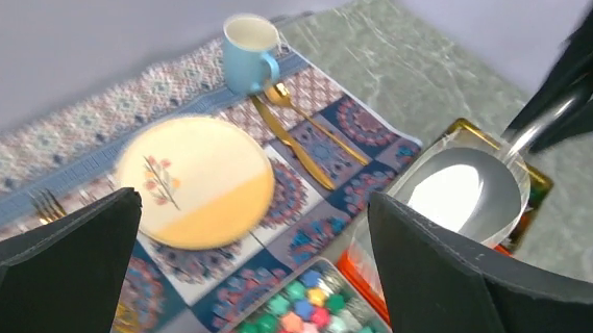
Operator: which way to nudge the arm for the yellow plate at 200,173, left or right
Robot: Left.
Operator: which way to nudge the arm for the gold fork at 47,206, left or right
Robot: Left.
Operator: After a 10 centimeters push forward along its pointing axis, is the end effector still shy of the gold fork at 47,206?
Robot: Yes.
